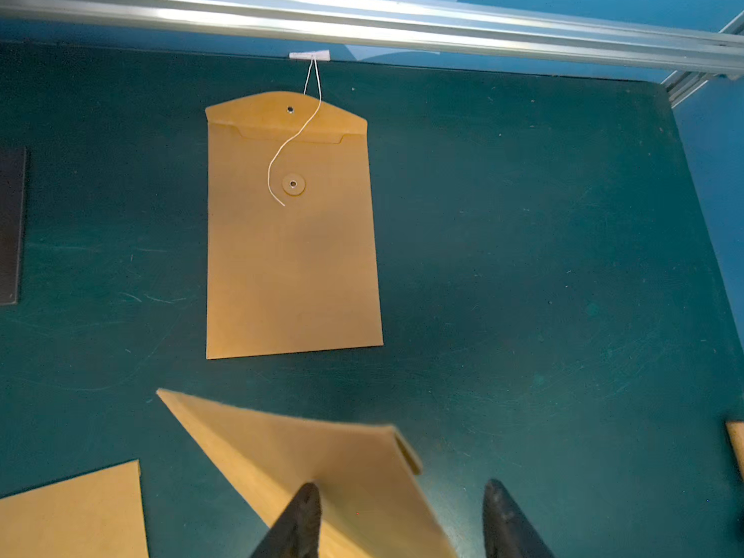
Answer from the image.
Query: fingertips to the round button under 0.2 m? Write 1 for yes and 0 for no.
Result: 0
